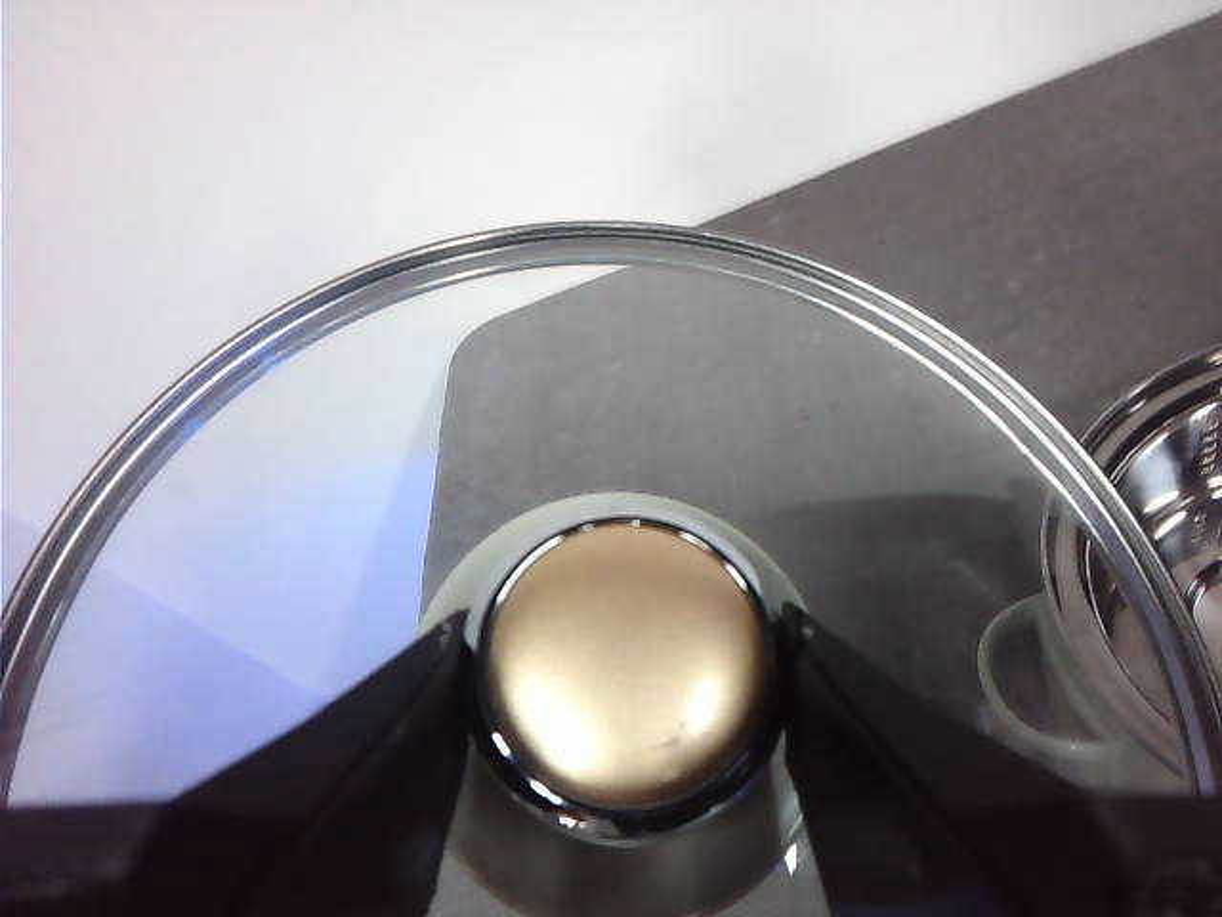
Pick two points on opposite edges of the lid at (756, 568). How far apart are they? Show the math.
True span ≈ 20.9 cm
Edge pixels: (27, 568), (1163, 568)
Span in pixels = 1163 − 27 = 1136 px
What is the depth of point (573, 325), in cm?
86.8
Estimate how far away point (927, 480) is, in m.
0.587
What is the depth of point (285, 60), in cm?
68.6
